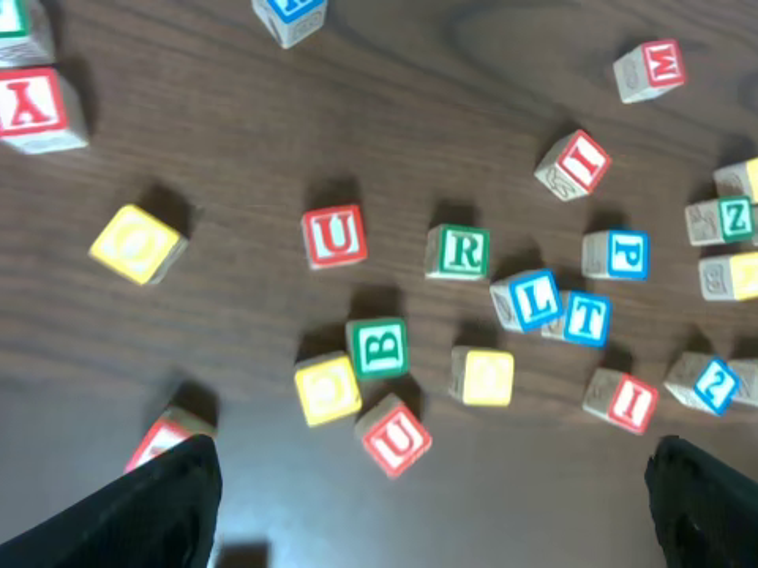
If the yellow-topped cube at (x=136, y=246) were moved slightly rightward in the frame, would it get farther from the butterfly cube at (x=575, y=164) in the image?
No
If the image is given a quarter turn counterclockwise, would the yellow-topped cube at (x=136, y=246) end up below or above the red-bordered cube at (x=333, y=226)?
Below
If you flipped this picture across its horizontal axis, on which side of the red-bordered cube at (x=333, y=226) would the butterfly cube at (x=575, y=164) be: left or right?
Right
